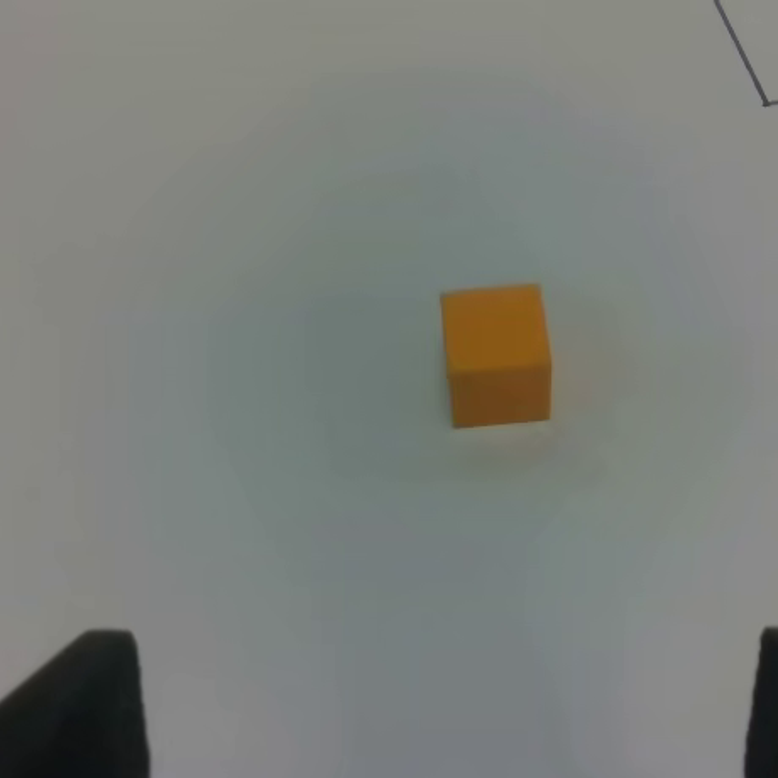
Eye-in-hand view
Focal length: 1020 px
[request] L/R offset to the orange cube from the tips? Use cm.
[reply] Right: 2.3 centimeters.
[request] Would a 10 centimeters advance of the TCP along its approach vector fall short of the orange cube?
[reply] Yes.
